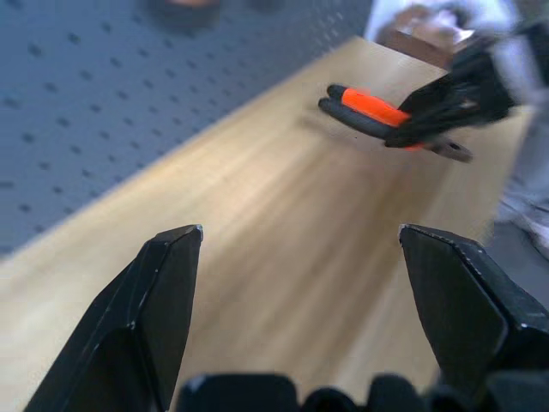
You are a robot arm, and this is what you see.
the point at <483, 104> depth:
0.265 m
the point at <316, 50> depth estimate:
0.503 m
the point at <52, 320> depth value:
0.230 m
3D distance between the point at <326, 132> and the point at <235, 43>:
0.139 m
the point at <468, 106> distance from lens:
0.272 m
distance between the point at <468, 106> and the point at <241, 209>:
0.209 m
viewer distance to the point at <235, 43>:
0.363 m
